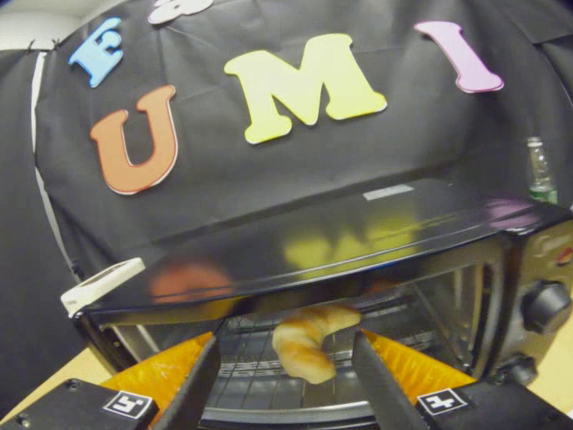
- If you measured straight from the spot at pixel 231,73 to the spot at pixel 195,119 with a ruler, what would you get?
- Roughly 16 centimetres.
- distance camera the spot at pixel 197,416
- Roughly 8 centimetres.
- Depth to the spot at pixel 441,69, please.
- Roughly 49 centimetres.
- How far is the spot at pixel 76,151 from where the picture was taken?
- Roughly 64 centimetres.
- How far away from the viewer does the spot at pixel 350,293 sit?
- Roughly 11 centimetres.
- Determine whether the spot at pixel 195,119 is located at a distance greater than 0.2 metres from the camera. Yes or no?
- Yes.
